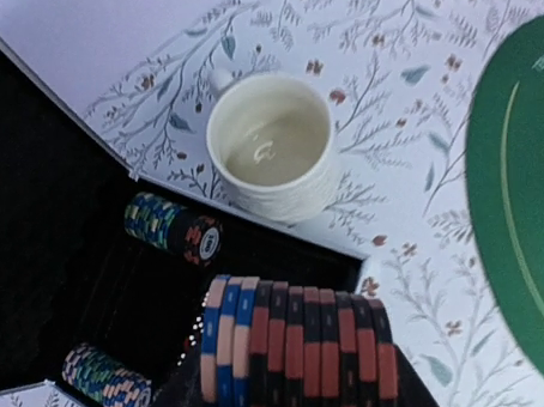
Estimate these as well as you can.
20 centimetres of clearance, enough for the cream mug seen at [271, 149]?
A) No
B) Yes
B) Yes
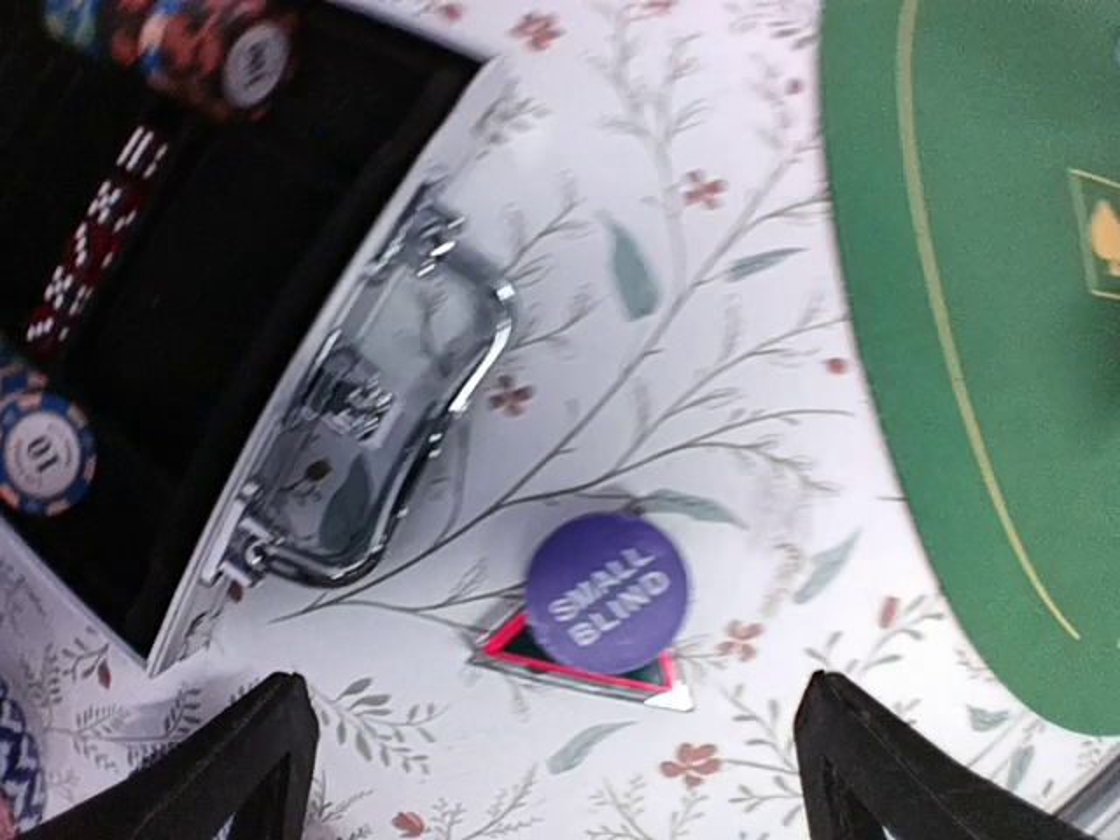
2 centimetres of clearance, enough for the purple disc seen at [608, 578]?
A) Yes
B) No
B) No
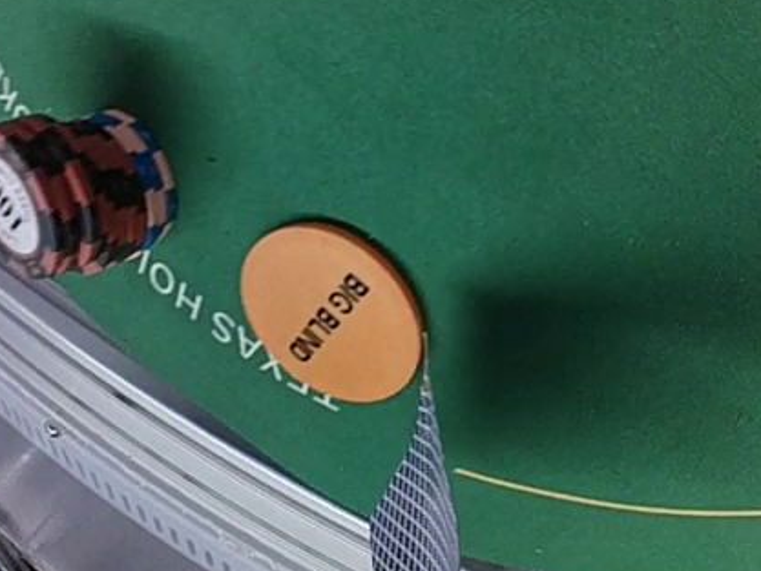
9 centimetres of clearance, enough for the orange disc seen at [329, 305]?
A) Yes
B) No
A) Yes
